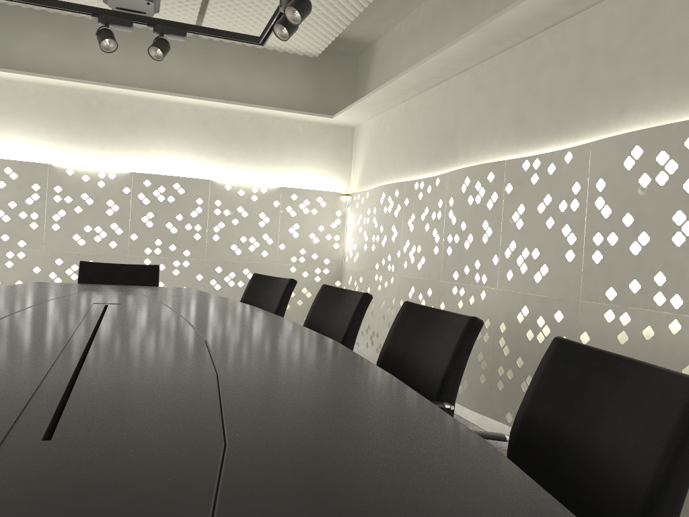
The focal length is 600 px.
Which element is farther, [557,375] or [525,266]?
[525,266]

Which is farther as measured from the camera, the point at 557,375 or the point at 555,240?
the point at 555,240

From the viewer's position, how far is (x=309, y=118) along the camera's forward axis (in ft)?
16.9

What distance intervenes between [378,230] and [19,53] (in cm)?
302

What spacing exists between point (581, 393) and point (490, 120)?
2467mm

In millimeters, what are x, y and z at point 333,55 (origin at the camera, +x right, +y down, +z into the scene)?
(-99, -1806, 5313)

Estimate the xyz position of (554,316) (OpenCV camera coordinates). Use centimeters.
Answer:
(90, 25, 257)

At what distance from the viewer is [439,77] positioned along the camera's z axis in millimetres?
3737

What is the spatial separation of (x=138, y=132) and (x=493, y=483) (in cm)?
470

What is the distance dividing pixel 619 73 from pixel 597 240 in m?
0.68

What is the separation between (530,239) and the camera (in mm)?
2769

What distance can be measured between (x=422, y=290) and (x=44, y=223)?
9.42 ft

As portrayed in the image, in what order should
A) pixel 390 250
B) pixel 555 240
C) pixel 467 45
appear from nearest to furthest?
pixel 555 240, pixel 467 45, pixel 390 250

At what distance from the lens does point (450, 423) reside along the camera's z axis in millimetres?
877

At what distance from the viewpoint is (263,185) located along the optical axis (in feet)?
16.5

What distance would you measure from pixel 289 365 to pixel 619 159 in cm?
167

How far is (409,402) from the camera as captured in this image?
0.98 m

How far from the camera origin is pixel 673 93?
2158 millimetres

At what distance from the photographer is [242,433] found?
77 centimetres

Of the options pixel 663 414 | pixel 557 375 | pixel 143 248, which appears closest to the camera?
pixel 663 414

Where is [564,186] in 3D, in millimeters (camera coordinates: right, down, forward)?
(955, -311, 2587)

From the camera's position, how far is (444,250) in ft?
11.6

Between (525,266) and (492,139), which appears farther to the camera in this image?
(492,139)
